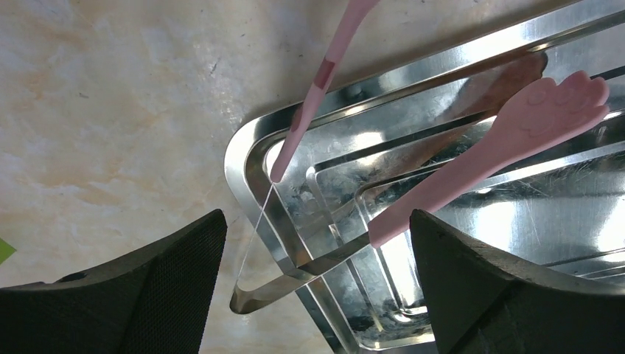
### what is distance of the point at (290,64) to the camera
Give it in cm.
approx. 15.7 cm

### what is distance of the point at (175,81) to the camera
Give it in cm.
approx. 16.4 cm

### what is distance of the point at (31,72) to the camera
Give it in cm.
approx. 16.3 cm

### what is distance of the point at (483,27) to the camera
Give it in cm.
approx. 14.5 cm

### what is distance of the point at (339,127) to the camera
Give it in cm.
approx. 17.2 cm

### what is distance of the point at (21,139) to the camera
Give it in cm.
approx. 18.5 cm

